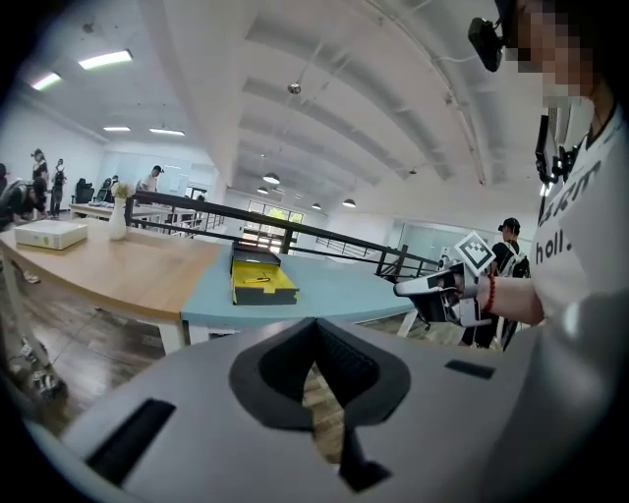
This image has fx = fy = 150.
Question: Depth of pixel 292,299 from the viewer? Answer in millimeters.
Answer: 584

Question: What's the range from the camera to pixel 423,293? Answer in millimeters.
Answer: 230

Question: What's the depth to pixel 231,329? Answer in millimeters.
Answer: 408

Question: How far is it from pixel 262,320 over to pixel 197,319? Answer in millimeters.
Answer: 212

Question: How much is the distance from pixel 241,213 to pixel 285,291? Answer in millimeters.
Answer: 687

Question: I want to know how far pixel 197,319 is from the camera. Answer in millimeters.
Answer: 360

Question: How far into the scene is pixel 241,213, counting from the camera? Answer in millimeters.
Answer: 951

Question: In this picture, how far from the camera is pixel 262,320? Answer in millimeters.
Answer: 455

